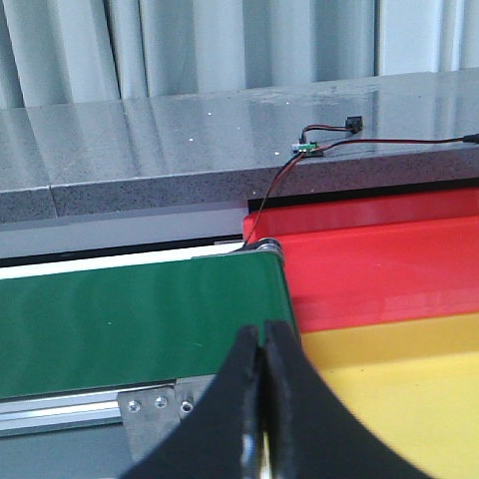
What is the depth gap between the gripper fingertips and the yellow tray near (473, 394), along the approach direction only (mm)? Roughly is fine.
About 188 mm.
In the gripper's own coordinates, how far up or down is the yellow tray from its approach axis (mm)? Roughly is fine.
161 mm down.
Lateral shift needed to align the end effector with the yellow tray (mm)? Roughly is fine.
147 mm to the right.
